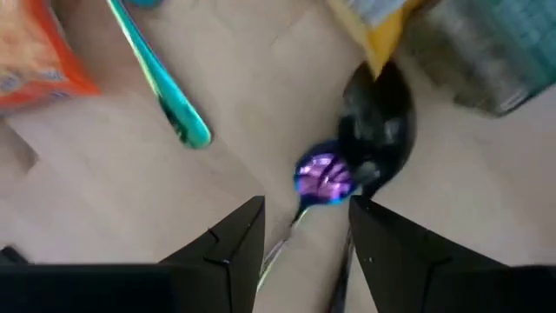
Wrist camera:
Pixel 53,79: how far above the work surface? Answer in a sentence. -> Pixel 53,79 is 2.2 centimeters above the work surface.
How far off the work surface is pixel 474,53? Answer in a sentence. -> Pixel 474,53 is 4.3 centimeters above the work surface.
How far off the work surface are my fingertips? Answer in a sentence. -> To bring its tips level with the work surface, the hand must descend 3.7 centimeters.
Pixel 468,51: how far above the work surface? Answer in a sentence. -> Pixel 468,51 is 4.2 centimeters above the work surface.
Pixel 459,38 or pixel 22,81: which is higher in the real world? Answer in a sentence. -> The one that's higher is pixel 459,38.
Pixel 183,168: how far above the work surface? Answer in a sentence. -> Pixel 183,168 is 0.0 centimeters above the work surface.
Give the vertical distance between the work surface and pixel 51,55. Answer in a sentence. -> Relative to the work surface, the height of pixel 51,55 is 2.6 centimeters.
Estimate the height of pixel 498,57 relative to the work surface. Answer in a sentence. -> Pixel 498,57 is 4.3 centimeters above the work surface.
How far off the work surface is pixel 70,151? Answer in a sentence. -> Pixel 70,151 is 0.0 centimeters above the work surface.
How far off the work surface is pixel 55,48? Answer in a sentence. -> Measured up from the work surface, pixel 55,48 is at 2.4 centimeters.
